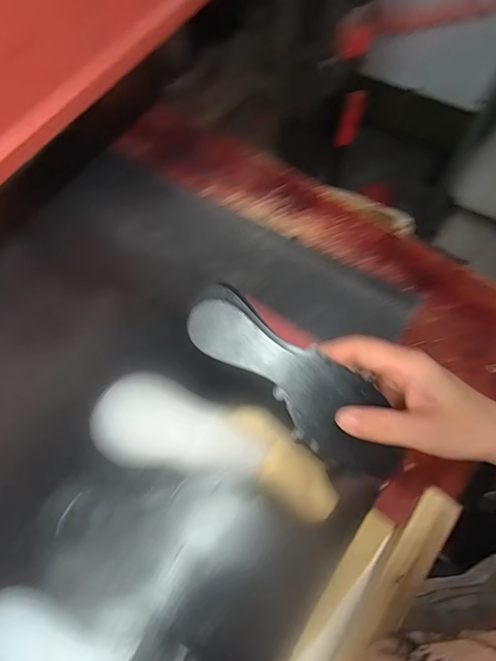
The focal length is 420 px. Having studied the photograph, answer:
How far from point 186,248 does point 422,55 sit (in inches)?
51.67

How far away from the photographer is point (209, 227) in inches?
20.23

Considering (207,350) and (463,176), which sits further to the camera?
(463,176)

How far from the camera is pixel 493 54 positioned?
3.810 feet

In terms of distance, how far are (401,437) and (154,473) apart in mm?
200

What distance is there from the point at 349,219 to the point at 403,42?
124.1 centimetres

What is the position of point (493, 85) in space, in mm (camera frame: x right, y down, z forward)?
(706, -704, 1214)

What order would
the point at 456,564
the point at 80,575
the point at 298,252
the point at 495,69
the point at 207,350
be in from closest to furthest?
the point at 207,350
the point at 80,575
the point at 298,252
the point at 456,564
the point at 495,69

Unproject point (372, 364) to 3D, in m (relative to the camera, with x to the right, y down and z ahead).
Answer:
(0.082, 0.022, 0.276)

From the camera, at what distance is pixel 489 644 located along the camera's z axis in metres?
0.213

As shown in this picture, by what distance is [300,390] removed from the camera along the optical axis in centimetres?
28.1

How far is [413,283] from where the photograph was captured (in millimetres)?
475

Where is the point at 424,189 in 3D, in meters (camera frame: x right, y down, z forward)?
(0.668, -0.532, 1.597)

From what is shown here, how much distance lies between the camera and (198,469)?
350mm

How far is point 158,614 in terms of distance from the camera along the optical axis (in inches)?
12.45

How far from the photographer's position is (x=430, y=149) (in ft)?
4.916

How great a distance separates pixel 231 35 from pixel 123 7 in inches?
7.95

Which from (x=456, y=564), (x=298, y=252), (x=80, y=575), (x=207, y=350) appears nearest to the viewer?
(x=207, y=350)

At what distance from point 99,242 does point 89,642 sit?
0.367 meters

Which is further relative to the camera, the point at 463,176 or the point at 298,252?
the point at 463,176

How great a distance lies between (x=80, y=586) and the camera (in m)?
0.321

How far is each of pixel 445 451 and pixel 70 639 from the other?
0.298 m

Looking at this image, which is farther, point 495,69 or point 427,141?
point 427,141
